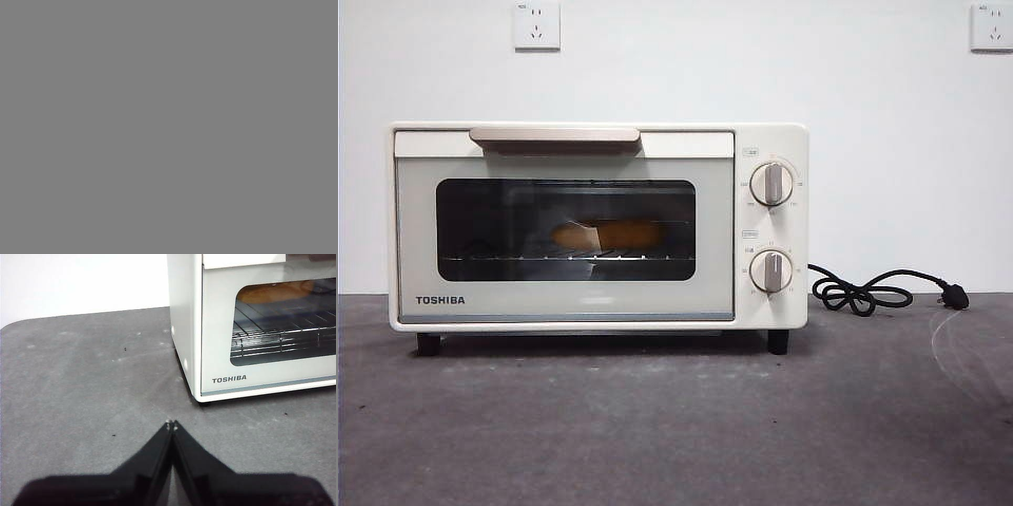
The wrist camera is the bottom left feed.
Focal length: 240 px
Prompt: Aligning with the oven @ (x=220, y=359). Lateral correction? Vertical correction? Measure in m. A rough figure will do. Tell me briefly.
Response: About 0.05 m to the right and 0.00 m up.

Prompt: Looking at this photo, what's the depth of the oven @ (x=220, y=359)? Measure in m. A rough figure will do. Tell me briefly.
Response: Roughly 0.25 m.

